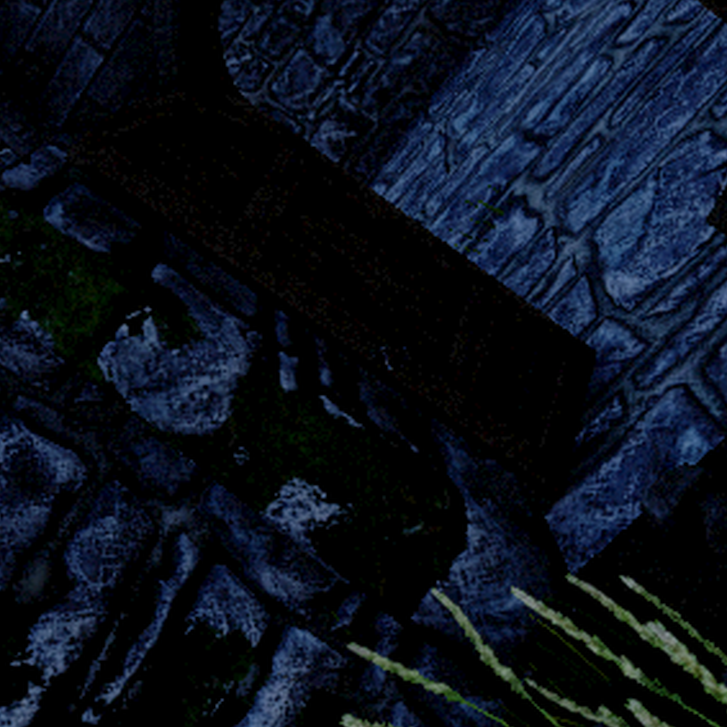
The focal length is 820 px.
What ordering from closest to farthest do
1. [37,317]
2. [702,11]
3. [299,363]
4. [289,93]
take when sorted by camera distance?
[37,317] → [299,363] → [702,11] → [289,93]

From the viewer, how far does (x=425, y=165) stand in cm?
901

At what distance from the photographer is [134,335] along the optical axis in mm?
2940

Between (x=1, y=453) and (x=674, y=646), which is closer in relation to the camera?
(x=674, y=646)

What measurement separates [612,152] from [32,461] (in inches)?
164

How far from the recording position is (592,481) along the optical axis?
4.01 metres

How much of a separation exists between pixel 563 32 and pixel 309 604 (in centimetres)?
626

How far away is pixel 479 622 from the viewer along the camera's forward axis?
3.58 m

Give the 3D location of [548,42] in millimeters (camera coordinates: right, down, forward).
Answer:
(1731, -3102, 7953)

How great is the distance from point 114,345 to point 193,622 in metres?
1.11

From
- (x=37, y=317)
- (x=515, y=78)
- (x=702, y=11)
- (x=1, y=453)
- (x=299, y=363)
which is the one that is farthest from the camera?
(x=515, y=78)

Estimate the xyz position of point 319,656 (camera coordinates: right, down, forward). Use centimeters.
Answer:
(-20, 108, 339)

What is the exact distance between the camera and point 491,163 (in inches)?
289

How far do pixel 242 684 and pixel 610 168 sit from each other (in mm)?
3883

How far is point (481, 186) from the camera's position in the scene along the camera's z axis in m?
7.22

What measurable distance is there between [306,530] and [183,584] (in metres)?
0.52

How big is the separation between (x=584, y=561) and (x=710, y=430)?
0.73 meters

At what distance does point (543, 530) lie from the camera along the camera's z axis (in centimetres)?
398

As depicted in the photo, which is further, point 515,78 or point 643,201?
point 515,78

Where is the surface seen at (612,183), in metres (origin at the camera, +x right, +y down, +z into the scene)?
(1.49, -1.15, 5.37)

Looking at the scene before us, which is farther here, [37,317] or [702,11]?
[702,11]

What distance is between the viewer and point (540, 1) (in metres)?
8.97

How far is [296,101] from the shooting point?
34.3 ft
